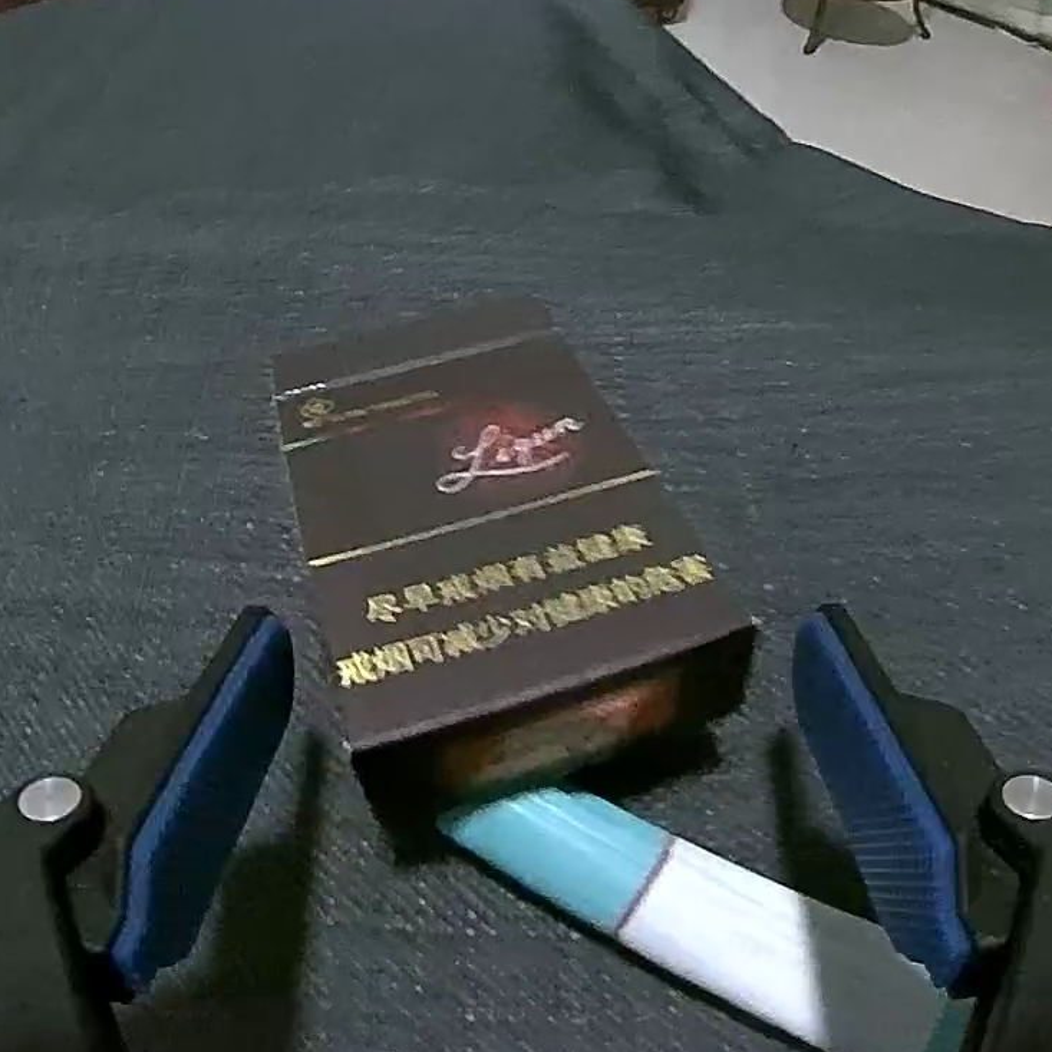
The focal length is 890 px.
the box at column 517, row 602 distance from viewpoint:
116 mm
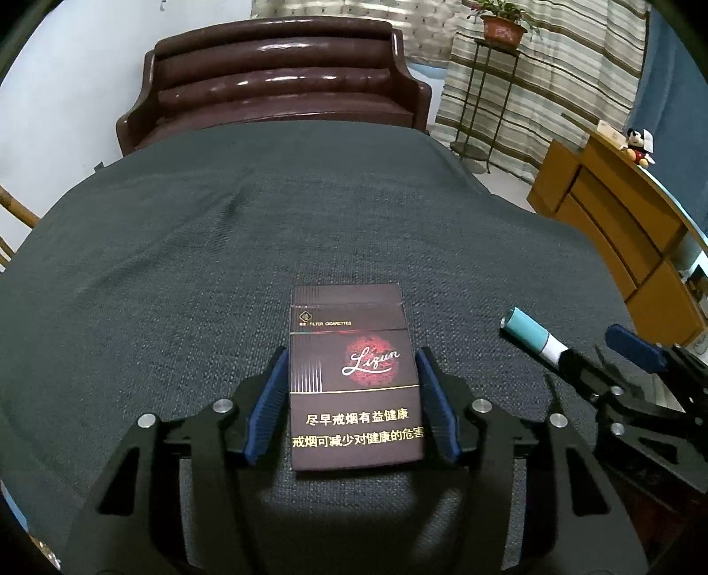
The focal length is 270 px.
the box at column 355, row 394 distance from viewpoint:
102 mm
